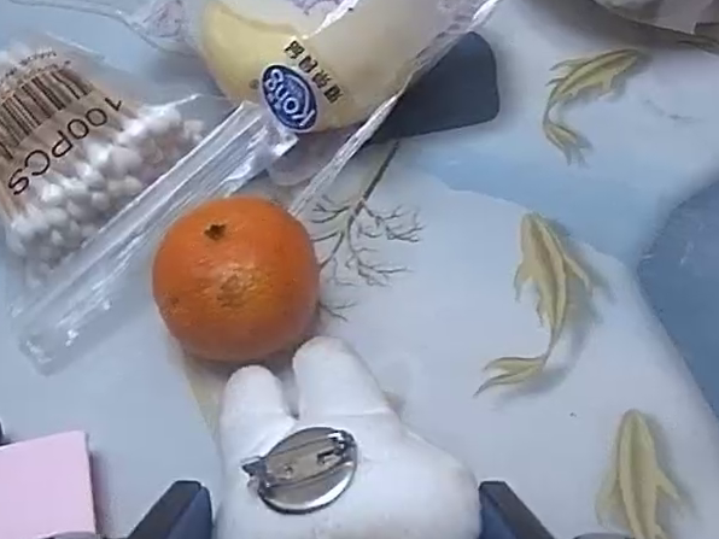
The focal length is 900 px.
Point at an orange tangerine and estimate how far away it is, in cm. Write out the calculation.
Position in the image: (235, 280)
Endpoints: (151, 279), (320, 279)
Size in pixels = 320 - 151 = 169 px
True size ≈ 3.6 cm
Depth = focal length * true size / size in pixels = 900 * 3.6 / 169 = 19.2 cm
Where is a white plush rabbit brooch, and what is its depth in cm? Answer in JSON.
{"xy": [338, 528], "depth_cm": 13.4}
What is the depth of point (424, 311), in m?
0.21
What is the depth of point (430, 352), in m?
0.20
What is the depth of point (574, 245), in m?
0.21
